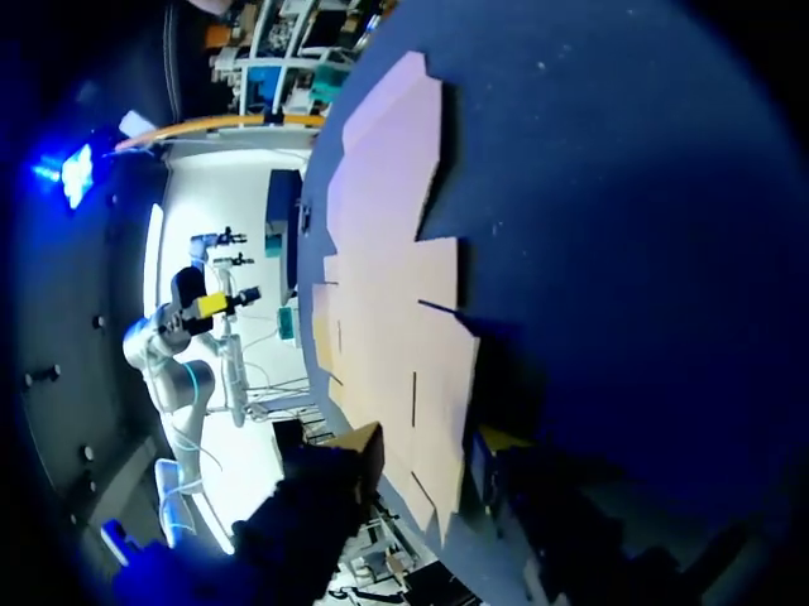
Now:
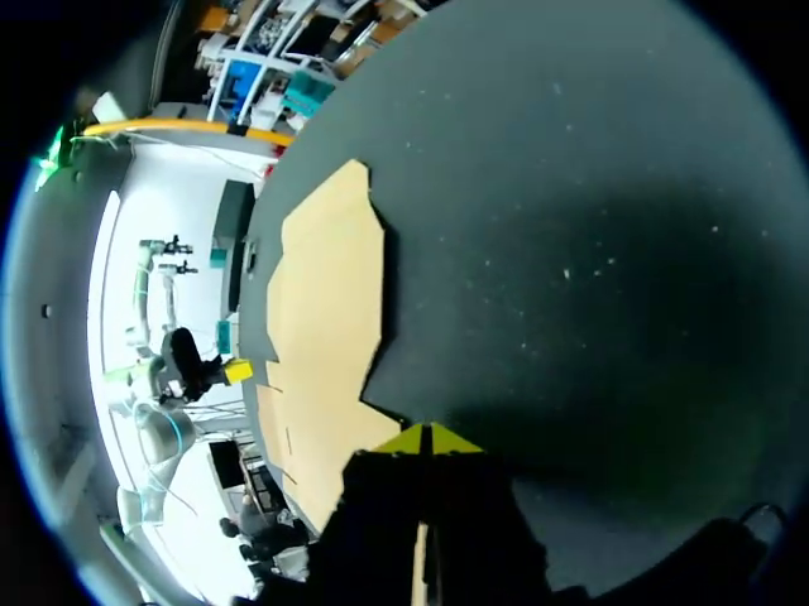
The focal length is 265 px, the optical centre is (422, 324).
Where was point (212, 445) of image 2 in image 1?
[276, 424]
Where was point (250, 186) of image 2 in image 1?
[296, 172]
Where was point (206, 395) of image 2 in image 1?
[271, 381]
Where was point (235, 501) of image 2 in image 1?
hidden
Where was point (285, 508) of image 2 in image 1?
hidden
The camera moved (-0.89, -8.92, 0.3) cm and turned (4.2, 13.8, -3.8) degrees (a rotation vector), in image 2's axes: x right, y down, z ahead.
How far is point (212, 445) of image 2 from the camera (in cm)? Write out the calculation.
Match in image 1: (276, 424)
Lens distortion: too large to triangulate
Depth ≈ 129.1 cm
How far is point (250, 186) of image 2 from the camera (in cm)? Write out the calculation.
Match in image 1: (296, 172)
Lens distortion: too large to triangulate
Depth ≈ 105.6 cm
